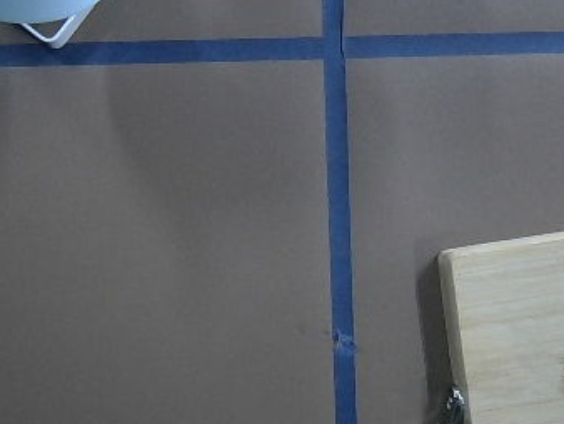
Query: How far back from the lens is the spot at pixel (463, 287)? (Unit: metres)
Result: 0.35
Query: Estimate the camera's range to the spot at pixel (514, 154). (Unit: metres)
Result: 0.37
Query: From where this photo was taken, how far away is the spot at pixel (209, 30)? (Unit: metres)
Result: 0.35
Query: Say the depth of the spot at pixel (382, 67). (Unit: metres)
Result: 0.36
